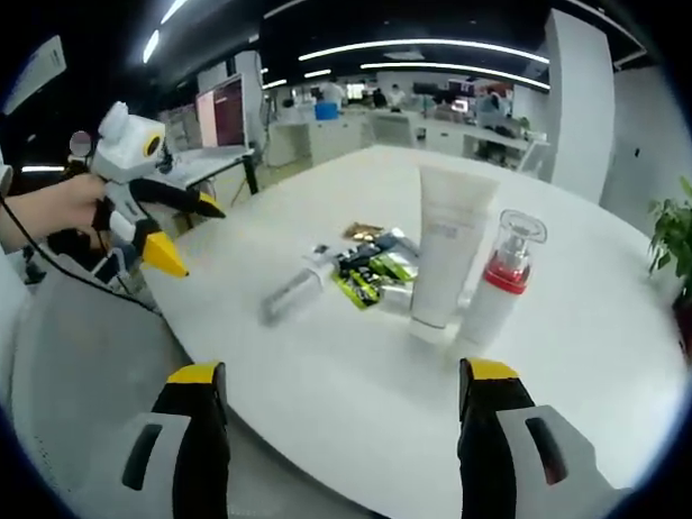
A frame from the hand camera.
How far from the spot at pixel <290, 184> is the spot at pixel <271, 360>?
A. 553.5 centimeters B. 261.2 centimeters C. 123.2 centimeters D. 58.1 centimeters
D.
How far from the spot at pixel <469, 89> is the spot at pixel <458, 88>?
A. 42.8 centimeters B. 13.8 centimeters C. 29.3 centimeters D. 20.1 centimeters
D.
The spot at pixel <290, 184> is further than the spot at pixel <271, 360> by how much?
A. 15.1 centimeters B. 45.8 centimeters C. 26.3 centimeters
B.
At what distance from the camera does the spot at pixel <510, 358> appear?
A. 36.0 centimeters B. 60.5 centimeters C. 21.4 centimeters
C.
